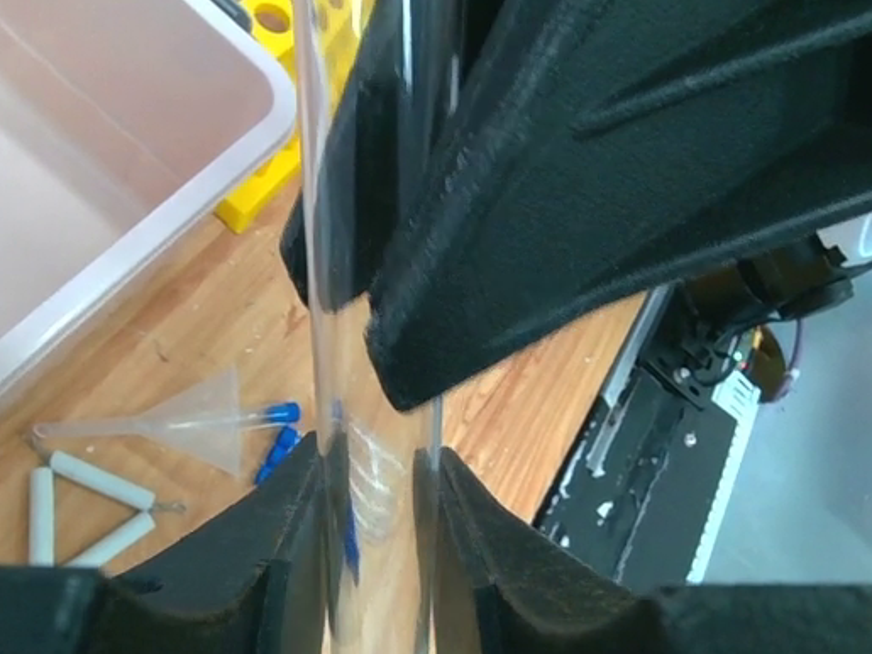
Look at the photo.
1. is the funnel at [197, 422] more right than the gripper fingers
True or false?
false
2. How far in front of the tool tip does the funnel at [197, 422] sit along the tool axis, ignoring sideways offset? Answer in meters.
It's 0.150 m.
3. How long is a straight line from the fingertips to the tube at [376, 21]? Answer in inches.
The fingertips are 3.4 in from the tube at [376, 21].
